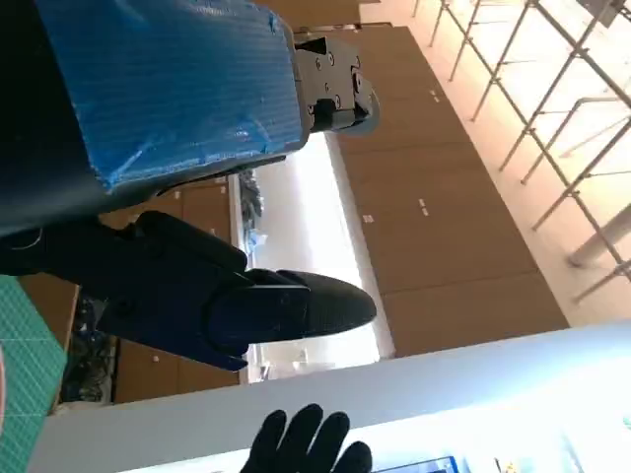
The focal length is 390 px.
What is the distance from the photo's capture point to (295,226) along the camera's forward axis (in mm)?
2331

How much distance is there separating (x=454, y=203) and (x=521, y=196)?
74.9 cm

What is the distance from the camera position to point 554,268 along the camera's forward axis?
231.6cm

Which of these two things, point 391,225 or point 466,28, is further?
point 466,28

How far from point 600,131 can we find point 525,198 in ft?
2.31

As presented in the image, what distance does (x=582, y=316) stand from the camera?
84.60 inches

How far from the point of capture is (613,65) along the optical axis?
249.7cm

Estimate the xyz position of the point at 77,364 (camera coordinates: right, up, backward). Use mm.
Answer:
(-899, -475, -1454)

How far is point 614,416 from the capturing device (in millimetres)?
1108

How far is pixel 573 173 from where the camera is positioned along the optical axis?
8.617 ft

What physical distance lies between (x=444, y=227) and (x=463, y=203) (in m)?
0.22

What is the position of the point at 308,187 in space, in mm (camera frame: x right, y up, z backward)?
(-39, 329, -2483)

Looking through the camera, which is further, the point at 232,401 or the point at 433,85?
the point at 433,85

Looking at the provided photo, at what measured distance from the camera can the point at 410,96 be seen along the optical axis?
8.968 ft

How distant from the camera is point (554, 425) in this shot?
43.37 inches

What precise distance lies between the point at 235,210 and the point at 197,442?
55.62 inches

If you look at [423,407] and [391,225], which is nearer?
[423,407]

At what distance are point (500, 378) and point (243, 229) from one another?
1.59 metres

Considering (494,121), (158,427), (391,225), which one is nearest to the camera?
(158,427)

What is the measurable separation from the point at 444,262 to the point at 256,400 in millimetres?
1367

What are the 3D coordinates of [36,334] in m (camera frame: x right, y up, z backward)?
(-0.346, -0.119, -0.477)

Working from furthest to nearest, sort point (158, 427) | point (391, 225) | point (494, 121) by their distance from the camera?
point (494, 121)
point (391, 225)
point (158, 427)

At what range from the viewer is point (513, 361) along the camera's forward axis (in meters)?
1.01
